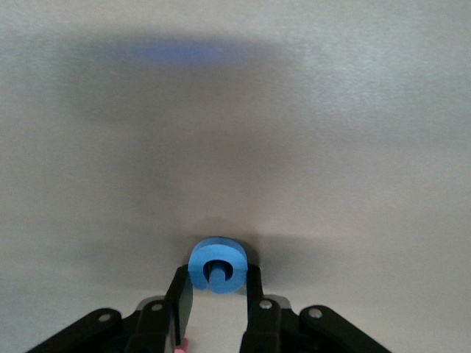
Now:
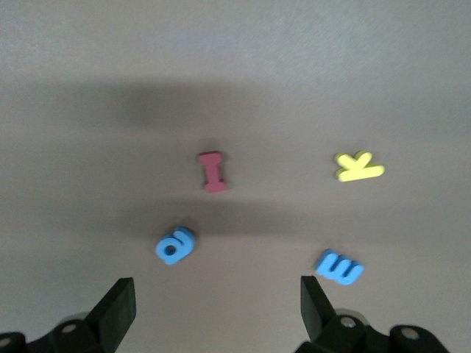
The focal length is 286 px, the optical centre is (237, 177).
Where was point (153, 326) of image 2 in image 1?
out of view
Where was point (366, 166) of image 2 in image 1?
out of view
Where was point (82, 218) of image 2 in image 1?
out of view
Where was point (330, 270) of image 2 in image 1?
out of view
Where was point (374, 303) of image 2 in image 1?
out of view
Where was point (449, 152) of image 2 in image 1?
out of view
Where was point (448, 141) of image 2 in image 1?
out of view
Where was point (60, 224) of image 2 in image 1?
out of view
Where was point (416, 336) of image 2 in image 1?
on the gripper
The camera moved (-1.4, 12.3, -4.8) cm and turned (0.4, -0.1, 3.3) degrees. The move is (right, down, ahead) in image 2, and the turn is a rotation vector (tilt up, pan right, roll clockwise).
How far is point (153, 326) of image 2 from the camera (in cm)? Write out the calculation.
In image 1: out of view, so can't triangulate
Depth ≈ 27.9 cm
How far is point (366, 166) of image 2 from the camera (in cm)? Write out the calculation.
In image 1: out of view, so can't triangulate
Depth ≈ 21.9 cm
